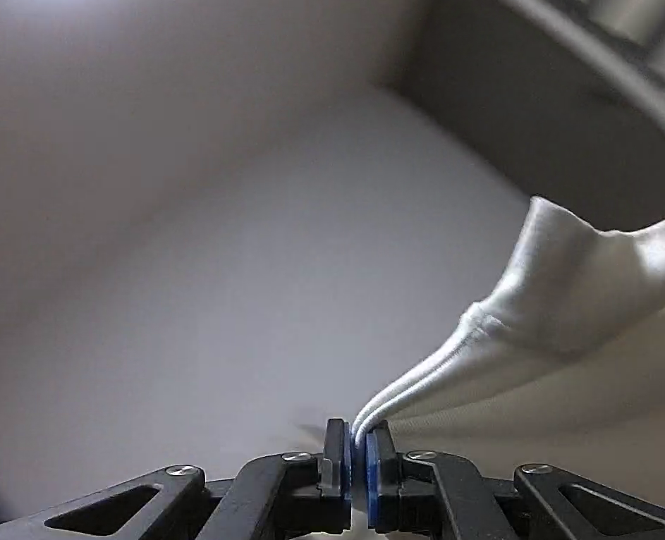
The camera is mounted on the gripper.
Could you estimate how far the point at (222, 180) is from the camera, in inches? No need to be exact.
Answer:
95 in.
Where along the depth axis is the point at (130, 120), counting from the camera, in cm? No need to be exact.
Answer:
177 cm.
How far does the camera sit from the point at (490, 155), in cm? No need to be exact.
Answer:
282 cm.
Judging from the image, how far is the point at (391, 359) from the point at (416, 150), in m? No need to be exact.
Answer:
1.17 m.
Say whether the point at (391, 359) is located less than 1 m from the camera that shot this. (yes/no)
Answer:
No.
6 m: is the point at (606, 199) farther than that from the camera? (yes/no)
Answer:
No.
